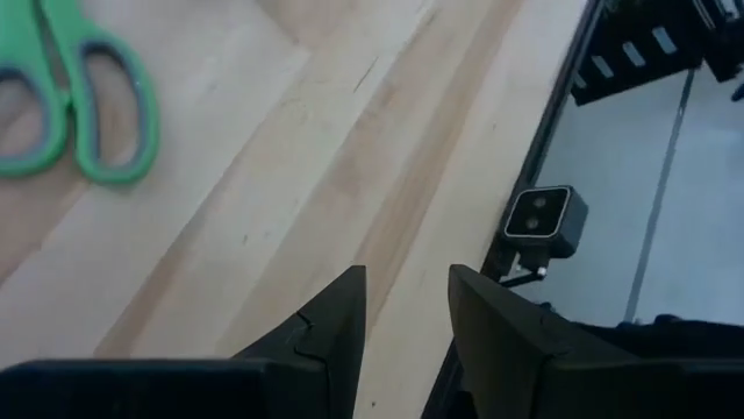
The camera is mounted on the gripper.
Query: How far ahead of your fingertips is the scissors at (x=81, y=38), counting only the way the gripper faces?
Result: Roughly 90 millimeters.
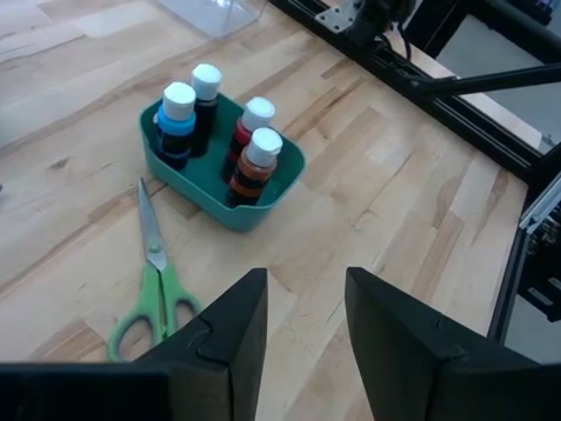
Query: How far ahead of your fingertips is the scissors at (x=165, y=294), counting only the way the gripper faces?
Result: Roughly 183 millimeters.
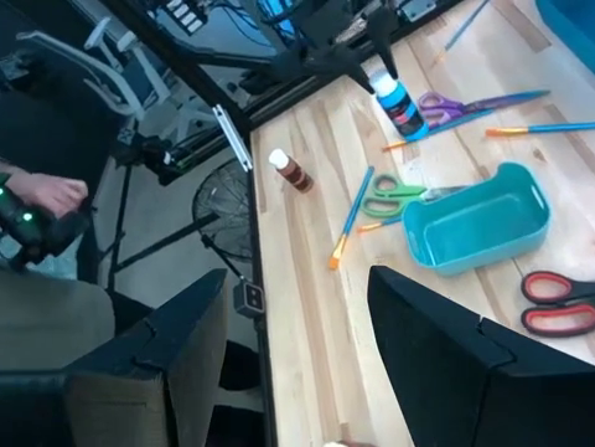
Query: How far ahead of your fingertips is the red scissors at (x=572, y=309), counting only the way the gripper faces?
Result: Roughly 263 millimeters.
